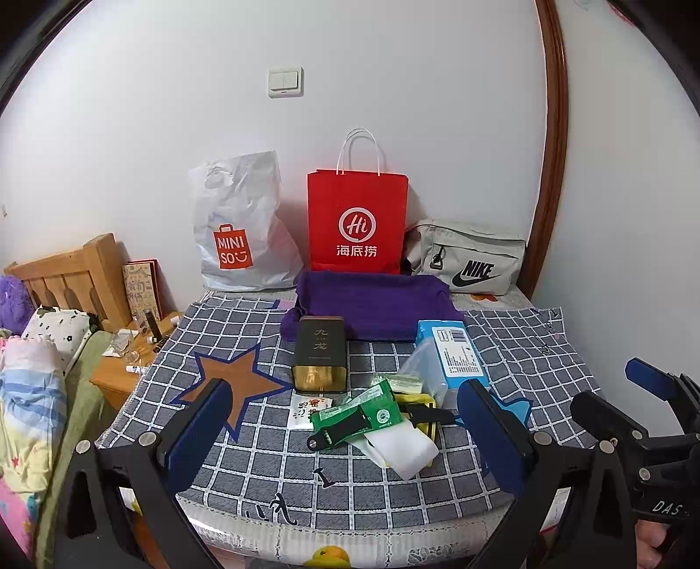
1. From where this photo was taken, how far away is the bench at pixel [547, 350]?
471 mm
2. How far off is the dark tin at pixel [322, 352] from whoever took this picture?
383 mm
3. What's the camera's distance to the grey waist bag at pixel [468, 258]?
623 mm
